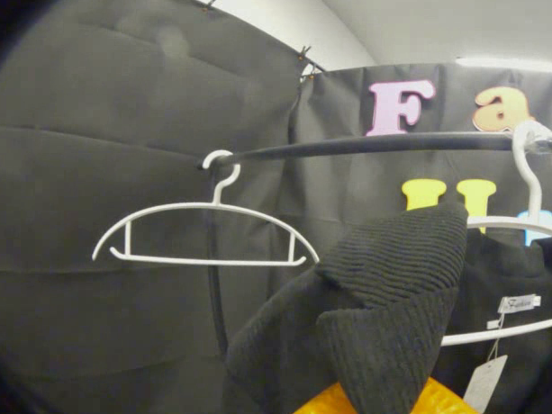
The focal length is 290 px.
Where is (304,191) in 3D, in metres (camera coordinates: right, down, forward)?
(0.145, -0.091, 1.465)

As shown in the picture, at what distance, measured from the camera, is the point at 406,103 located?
1312mm

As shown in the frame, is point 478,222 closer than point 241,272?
Yes

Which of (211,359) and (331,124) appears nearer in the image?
(211,359)

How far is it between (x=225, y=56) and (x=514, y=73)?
153.3cm

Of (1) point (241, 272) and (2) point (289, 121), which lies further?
(2) point (289, 121)

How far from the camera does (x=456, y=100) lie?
1.148m

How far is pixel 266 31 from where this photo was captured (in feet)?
5.534

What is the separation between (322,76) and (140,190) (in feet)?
4.513

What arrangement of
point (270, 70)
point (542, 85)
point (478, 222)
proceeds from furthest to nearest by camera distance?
point (270, 70) → point (542, 85) → point (478, 222)

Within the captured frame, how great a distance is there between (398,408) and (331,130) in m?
1.573

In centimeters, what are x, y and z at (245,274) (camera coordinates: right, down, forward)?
(-15.5, 34.6, 130.1)

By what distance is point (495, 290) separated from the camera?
0.205 meters

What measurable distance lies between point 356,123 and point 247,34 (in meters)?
0.924

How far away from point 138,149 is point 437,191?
1238mm

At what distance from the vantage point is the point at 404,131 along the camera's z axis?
1.279 m

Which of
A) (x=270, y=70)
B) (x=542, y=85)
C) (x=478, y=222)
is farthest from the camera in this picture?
(x=270, y=70)

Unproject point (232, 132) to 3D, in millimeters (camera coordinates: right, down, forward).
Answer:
(-229, -400, 1358)

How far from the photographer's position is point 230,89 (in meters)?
1.359

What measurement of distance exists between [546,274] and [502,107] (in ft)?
4.106

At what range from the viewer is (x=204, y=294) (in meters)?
1.135

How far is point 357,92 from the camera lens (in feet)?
4.981

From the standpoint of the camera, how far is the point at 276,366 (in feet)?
0.576
